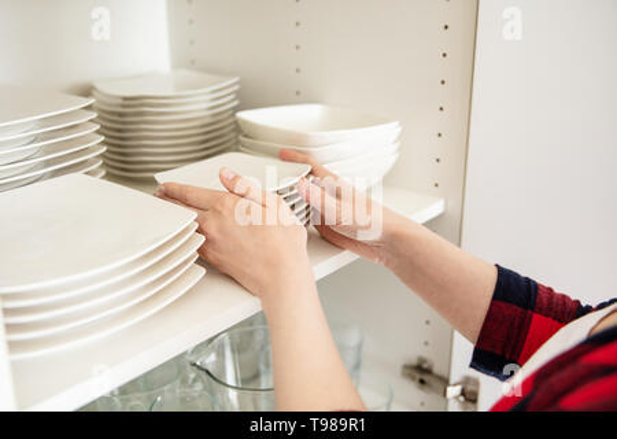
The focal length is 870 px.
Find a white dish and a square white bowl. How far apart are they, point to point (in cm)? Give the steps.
White dish: pixel (107, 290), depth ≈ 85.6 cm
Square white bowl: pixel (311, 125), depth ≈ 128.0 cm
Difference across the image ≈ 29.0 cm
Depth difference = 128.0 − 85.6 = 42.4 cm
Total distance = √(difference across the image² + depth difference²) = √(29.0² + 42.4²) = 51.4 cm
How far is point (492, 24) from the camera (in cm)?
110.2
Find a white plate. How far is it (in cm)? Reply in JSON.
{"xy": [109, 321], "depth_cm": 86.0}
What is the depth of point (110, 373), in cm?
81.7
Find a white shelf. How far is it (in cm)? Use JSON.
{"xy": [173, 329], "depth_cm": 87.6}
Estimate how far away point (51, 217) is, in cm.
94.7
